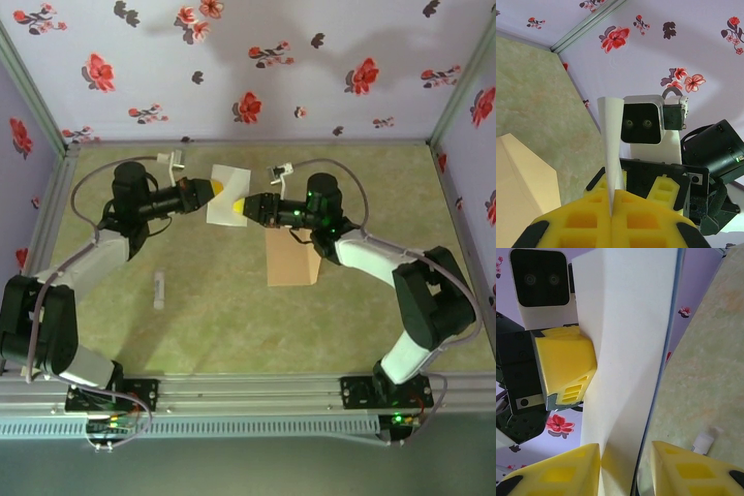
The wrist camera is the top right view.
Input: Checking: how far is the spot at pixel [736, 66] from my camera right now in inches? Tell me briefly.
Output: Looks like 26.5 inches.
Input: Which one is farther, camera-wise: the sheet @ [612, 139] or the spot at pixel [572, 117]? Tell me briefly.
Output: the spot at pixel [572, 117]
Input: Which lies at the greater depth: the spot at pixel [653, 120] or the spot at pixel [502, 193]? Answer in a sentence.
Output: The spot at pixel [502, 193] is the farther one.
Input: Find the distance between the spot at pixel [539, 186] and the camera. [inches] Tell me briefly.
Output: 15.6 inches from the camera.
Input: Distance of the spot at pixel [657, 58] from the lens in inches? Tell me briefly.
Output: Looks like 28.6 inches.
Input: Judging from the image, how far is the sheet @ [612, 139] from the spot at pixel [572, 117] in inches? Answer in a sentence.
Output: The distance is about 23.0 inches.
